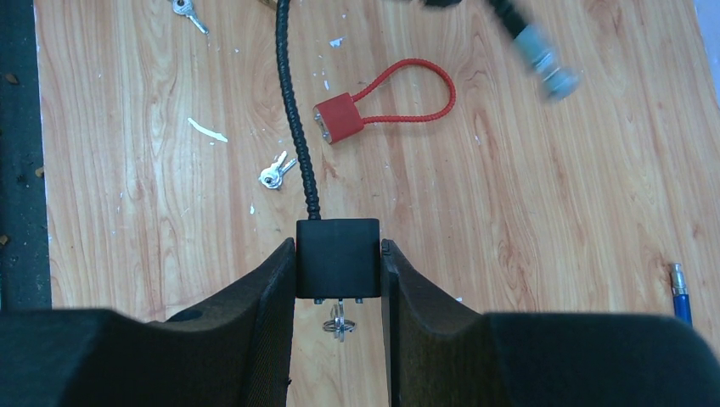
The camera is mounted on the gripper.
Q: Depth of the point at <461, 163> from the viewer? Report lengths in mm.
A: Roughly 344 millimetres from the viewpoint.
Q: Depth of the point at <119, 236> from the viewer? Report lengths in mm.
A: Roughly 262 millimetres from the viewpoint.
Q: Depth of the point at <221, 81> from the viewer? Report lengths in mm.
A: Roughly 296 millimetres from the viewpoint.
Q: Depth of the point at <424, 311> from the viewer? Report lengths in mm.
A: Roughly 78 millimetres from the viewpoint.
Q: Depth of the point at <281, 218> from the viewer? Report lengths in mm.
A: Roughly 293 millimetres from the viewpoint.
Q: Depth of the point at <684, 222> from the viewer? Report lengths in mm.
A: Roughly 409 millimetres from the viewpoint.
